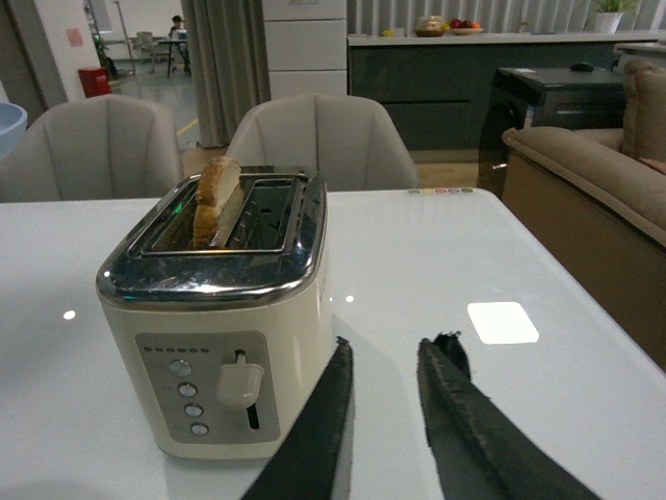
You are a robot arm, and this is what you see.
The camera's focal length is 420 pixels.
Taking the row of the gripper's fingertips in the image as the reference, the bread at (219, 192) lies above it.
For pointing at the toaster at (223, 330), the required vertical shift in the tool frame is down.
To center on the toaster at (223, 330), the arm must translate left.
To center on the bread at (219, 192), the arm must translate left.
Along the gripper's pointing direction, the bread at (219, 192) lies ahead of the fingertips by 24.1 cm.
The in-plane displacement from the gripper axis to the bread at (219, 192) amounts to 10.3 cm to the left and 5.5 cm down.
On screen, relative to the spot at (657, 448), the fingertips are higher.
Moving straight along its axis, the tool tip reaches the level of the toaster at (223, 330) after 11.9 cm.
